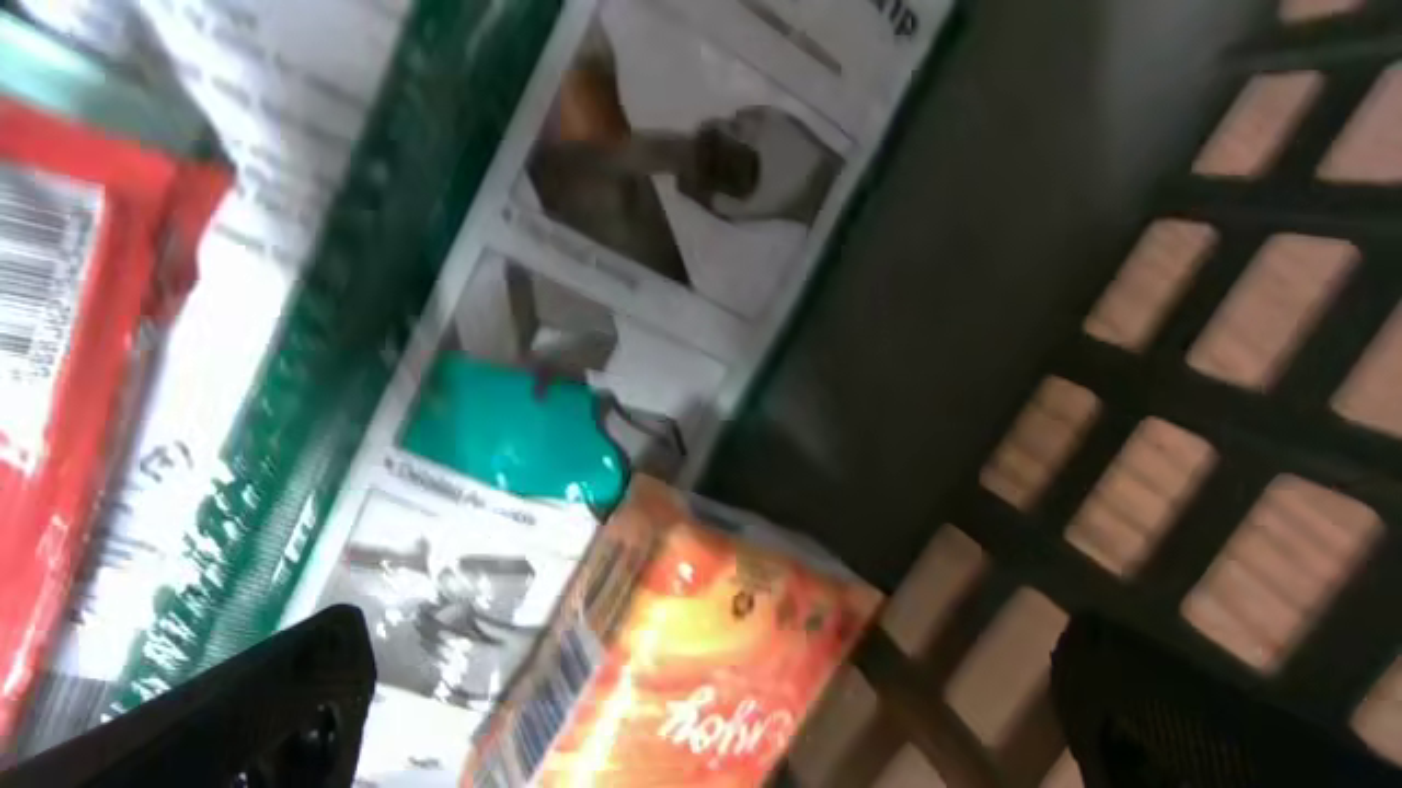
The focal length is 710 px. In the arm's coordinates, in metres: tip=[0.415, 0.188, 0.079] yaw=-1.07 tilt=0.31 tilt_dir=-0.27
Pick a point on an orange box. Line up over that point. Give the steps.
Orange box: pixel (699, 653)
Where the gripper would land: (668, 562)
Error right in the image ≈ 0.005 m
Error up in the image ≈ -0.019 m
Image right, in the arm's axes = (cos(yaw), sin(yaw)) = (cos(-1.07), sin(-1.07)) = (0.480, -0.877)
Image up, in the arm's axes = (-sin(yaw), cos(yaw)) = (0.877, 0.480)
Move = error right × image right + error up × image up = 0.005 × (0.480, -0.877) + (-0.019) × (0.877, 0.480) = (-0.014, -0.014) m
New position = tip + move = (0.415, 0.188) + (-0.014, -0.014) = (0.401, 0.174) m
Distance to move = √((-0.014)² + (-0.014)²) = 0.01980 m
Lined up before the move (within 0.02 m)? 0.01980 < 0.02, so yes
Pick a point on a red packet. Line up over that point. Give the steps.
Red packet: pixel (88, 375)
Where the gripper would land: (668, 562)
Error right in the image ≈ -0.087 m
Error up in the image ≈ 0.031 m
Image right, in the arm's axes = (cos(yaw), sin(yaw)) = (cos(-1.07), sin(-1.07)) = (0.480, -0.877)
Image up, in the arm's axes = (-sin(yaw), cos(yaw)) = (0.877, 0.480)
Move = error right × image right + error up × image up = -0.087 × (0.480, -0.877) + 0.031 × (0.877, 0.480) = (-0.015, 0.091) m
New position = tip + move = (0.415, 0.188) + (-0.015, 0.091) = (0.400, 0.279) m
Distance to move = √((-0.015)² + 0.091²) = 0.092 m
Lined up before the move (within 0.02 m)? 0.092 ≥ 0.02, so no
